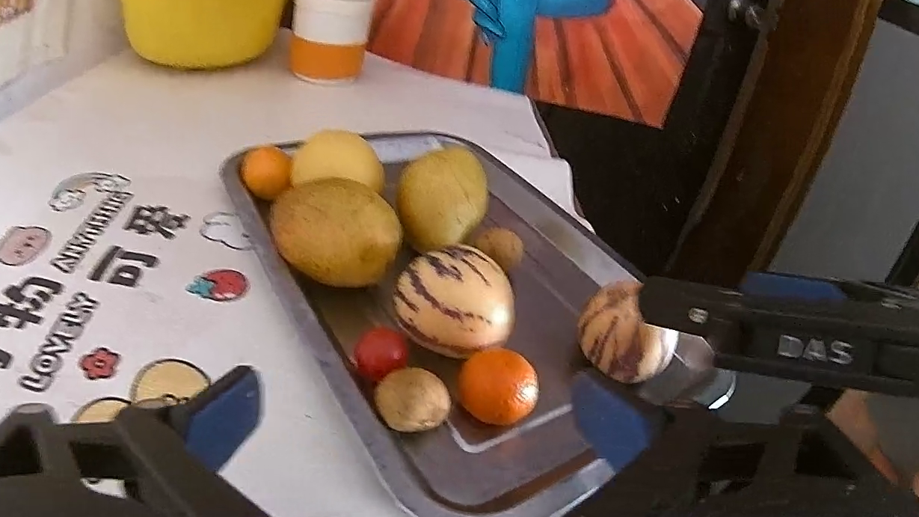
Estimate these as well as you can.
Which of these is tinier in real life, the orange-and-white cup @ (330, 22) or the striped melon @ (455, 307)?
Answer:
striped melon
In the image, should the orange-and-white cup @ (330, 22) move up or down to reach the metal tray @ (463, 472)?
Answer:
down
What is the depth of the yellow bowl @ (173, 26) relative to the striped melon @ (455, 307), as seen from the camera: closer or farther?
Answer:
farther
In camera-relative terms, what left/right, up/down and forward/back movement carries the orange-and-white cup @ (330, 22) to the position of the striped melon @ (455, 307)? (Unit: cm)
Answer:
10.0 right, then 23.9 down, then 27.6 back
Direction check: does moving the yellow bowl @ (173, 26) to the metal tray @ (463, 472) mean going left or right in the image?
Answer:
right
